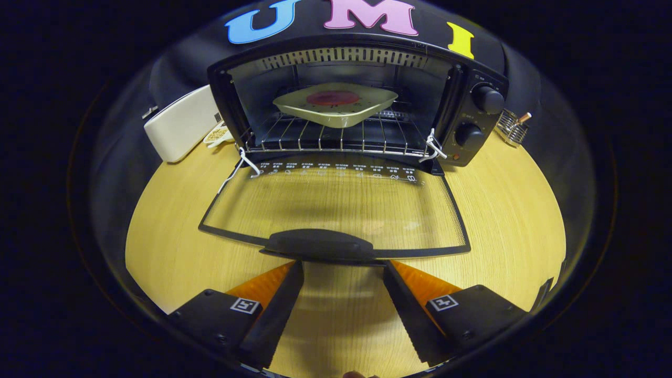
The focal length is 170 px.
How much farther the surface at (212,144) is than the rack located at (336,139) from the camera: 0.07 m.
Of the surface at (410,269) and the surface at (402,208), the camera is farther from the surface at (402,208).
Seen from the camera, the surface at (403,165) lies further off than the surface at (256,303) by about 0.15 m.
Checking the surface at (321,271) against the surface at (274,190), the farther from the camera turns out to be the surface at (274,190).
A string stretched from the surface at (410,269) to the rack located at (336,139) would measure 0.18 m.
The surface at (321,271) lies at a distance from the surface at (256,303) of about 0.08 m.
